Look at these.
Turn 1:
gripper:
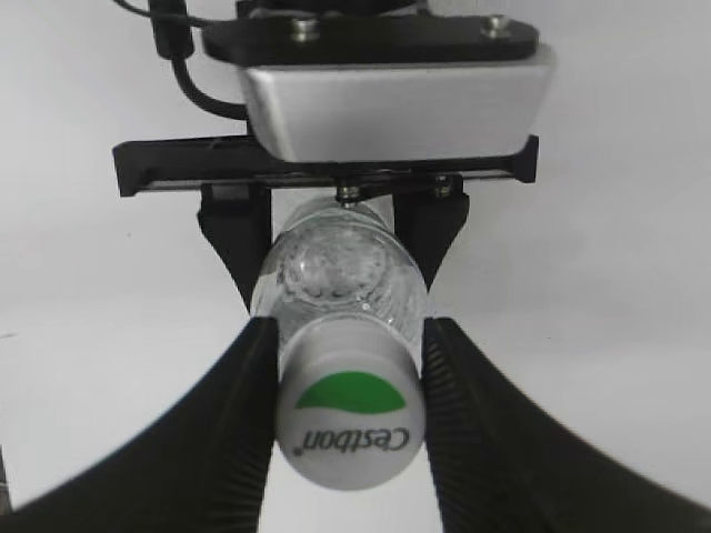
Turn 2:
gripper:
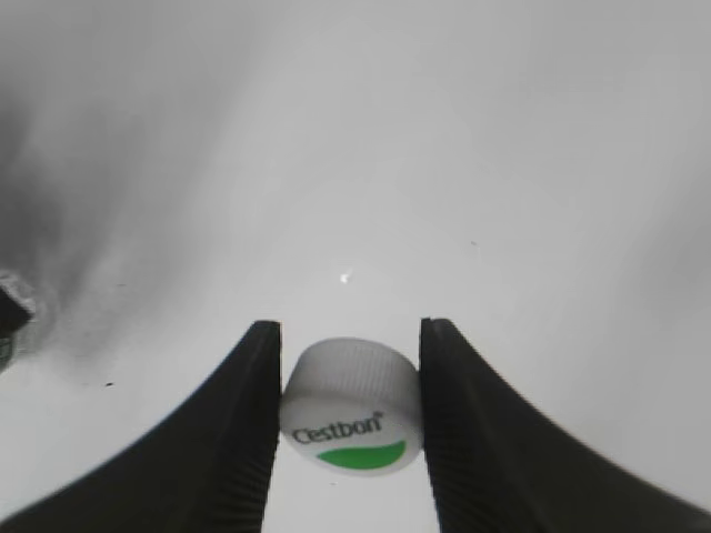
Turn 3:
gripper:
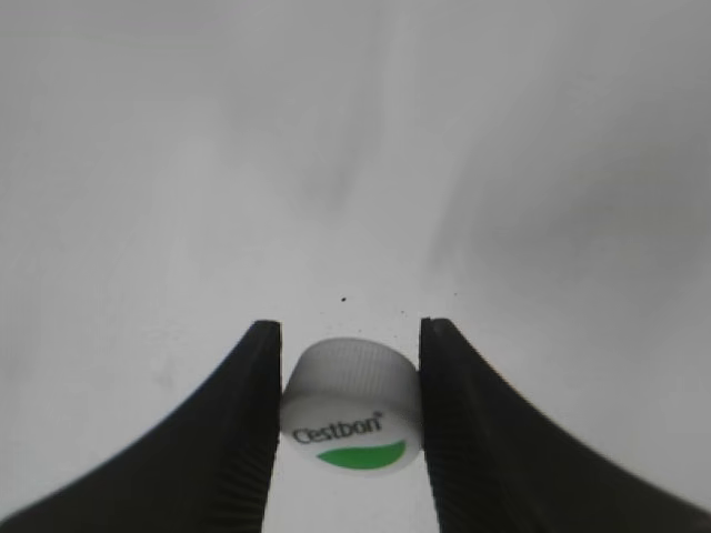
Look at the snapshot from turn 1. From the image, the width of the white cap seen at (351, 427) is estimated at 0.027 meters.
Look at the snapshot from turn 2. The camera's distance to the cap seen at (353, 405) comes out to 0.102 meters.
